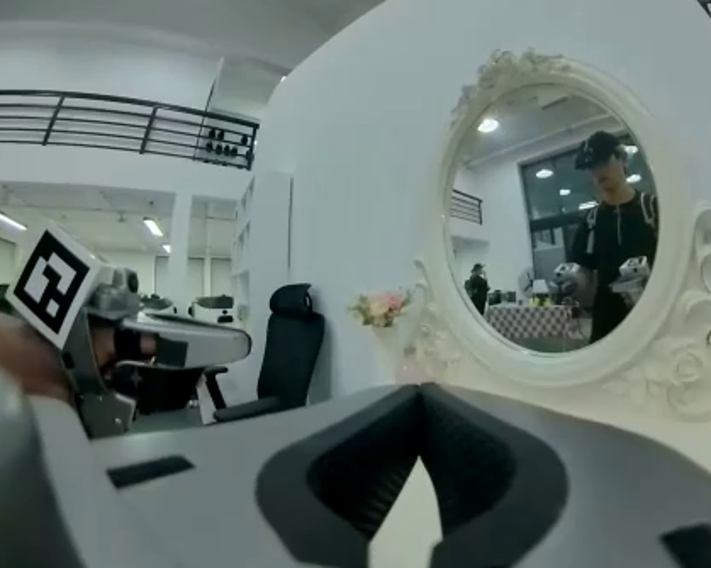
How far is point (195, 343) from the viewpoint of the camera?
0.193 meters

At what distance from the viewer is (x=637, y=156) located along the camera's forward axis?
231 mm

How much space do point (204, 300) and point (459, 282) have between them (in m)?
2.953

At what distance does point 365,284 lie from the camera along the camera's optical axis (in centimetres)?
90.7

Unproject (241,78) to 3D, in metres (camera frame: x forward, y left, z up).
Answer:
(4.249, 2.537, 4.021)

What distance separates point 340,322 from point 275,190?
1120 mm

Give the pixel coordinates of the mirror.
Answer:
(579, 234)

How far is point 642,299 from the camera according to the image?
0.242 meters

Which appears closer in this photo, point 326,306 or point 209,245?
point 326,306

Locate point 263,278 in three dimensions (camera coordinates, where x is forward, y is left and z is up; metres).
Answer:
(1.643, 0.582, 0.027)

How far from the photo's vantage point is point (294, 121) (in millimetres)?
1913

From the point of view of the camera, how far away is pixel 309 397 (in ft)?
4.707

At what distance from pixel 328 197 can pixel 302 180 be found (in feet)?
1.550

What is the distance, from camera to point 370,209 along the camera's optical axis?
883mm

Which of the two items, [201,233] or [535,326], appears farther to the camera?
[201,233]

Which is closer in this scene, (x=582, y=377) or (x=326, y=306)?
(x=582, y=377)

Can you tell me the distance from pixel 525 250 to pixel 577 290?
0.138m

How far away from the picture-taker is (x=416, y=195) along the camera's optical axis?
26.93 inches
